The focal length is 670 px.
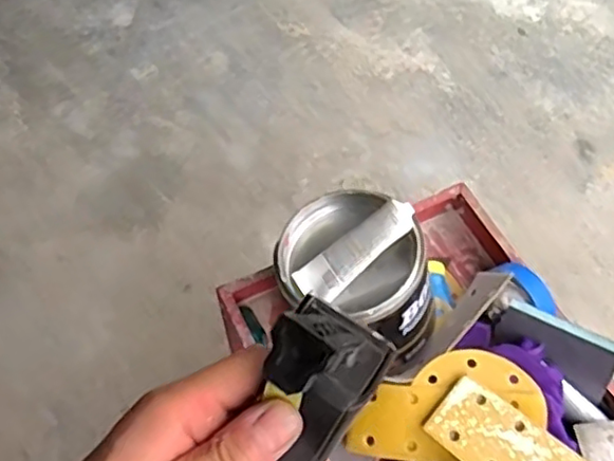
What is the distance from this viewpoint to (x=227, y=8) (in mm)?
2069

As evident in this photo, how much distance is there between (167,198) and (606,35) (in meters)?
1.394

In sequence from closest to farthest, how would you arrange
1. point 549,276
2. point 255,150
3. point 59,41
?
point 549,276, point 255,150, point 59,41

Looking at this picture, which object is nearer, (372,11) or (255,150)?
(255,150)

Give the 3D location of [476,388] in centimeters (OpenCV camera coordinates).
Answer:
(16.7, 15.7, 66.4)

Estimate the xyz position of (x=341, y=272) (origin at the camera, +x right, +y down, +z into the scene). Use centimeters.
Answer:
(3.4, 4.1, 65.7)

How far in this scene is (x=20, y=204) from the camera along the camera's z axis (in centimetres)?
172.3

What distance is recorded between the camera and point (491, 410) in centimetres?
65.4

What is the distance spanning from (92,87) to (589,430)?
164.5 cm

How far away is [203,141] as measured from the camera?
1802 mm

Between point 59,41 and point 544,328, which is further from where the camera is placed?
point 59,41

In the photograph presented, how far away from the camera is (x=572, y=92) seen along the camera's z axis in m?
1.901

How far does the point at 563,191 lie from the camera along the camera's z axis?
69.24 inches

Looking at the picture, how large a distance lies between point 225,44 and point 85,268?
79.4 centimetres

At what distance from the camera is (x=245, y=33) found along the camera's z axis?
2017mm

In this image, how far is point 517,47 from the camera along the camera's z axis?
1.991 metres

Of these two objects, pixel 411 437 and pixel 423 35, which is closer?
pixel 411 437

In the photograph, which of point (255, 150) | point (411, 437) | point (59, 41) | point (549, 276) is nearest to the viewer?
point (411, 437)

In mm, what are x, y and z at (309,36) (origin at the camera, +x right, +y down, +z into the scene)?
(6, -594, 2041)

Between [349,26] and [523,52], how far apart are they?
527 millimetres

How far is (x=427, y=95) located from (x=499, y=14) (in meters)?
0.401

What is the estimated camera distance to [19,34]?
6.645 ft

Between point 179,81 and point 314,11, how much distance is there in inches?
19.60
